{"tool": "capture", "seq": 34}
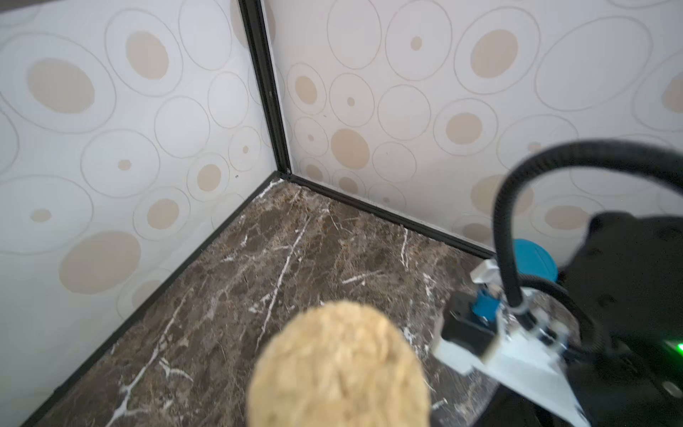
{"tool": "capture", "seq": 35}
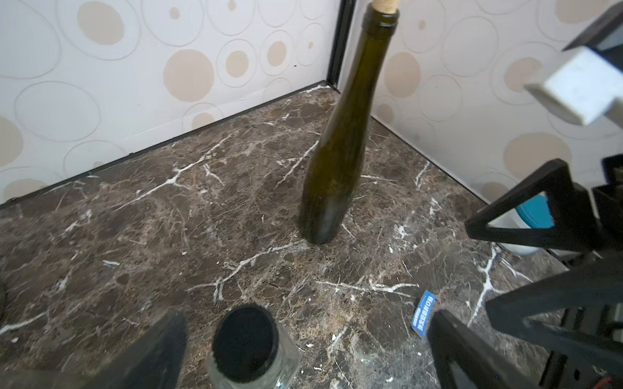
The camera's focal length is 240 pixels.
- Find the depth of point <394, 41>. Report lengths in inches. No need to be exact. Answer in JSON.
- {"result_in": 24}
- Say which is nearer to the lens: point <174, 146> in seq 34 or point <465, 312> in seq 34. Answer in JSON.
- {"result": "point <465, 312> in seq 34"}
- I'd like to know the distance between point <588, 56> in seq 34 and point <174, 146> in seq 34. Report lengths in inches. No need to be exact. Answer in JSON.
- {"result_in": 25}
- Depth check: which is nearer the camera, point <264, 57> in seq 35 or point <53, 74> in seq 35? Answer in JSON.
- {"result": "point <53, 74> in seq 35"}
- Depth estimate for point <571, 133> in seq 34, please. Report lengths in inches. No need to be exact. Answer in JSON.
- {"result_in": 14}
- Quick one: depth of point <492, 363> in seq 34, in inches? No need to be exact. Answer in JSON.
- {"result_in": 7}
